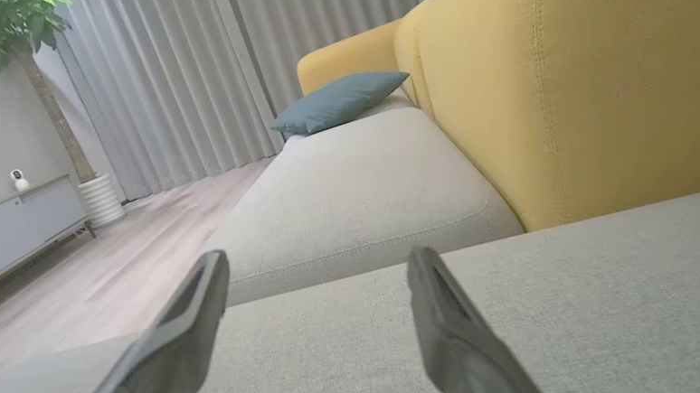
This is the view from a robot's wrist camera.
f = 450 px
the spot at pixel <171, 242> depth value (centimetres): 227
the spot at pixel <393, 212> range from camera (centimetres): 68
which farther the spot at pixel <82, 34> vs the spot at pixel <25, 305>: spot at pixel <82, 34>
camera range to the spot at pixel <135, 185> (centimetres): 408
